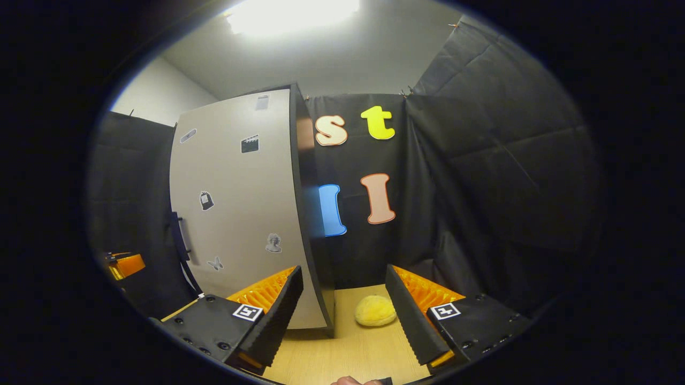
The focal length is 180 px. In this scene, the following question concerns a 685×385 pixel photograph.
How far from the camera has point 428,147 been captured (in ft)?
1.945

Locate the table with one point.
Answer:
[348,353]

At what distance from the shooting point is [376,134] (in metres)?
0.659

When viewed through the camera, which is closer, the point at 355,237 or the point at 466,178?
the point at 466,178

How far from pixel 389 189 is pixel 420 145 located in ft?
0.871

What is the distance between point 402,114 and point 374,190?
1.445 feet

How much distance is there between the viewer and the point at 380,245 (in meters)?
0.650

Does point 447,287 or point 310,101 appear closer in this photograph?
point 447,287

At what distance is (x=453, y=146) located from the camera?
44.6cm

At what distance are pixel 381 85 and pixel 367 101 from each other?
7.92 inches

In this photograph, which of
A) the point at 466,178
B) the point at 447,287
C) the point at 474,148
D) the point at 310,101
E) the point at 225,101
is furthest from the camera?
the point at 310,101

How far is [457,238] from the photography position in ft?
1.679

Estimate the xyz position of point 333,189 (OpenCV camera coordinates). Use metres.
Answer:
(-0.036, -0.031, 0.601)

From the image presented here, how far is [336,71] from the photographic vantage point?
751 millimetres

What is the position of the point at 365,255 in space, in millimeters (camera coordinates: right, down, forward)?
(89, 271, 642)

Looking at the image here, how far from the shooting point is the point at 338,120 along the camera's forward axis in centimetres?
63.5

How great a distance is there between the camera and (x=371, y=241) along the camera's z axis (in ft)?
2.116

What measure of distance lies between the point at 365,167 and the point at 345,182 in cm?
10.6
